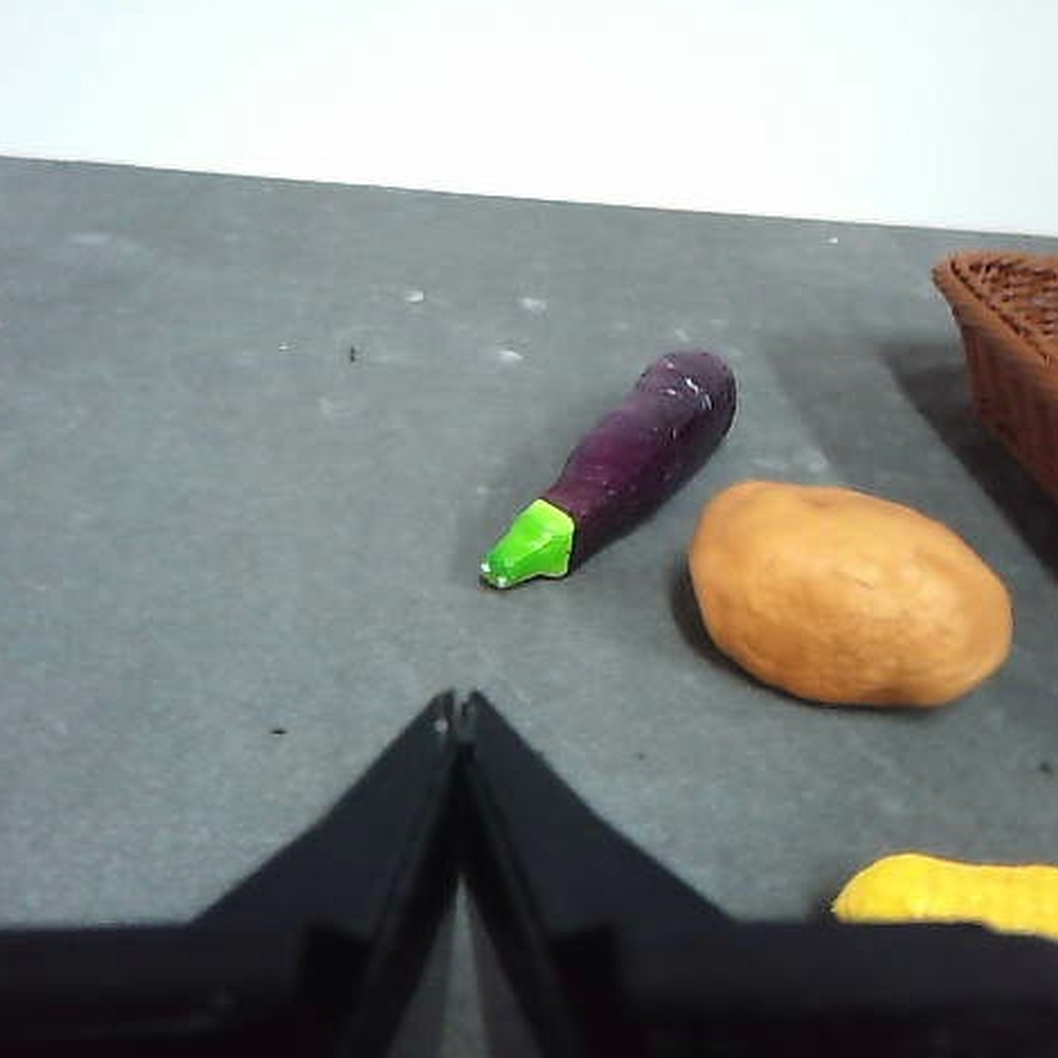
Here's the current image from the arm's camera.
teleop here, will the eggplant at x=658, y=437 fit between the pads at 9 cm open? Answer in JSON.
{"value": true}

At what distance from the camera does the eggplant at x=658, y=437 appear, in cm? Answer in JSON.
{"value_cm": 37.1}

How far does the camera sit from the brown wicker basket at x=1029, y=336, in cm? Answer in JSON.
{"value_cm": 40.4}

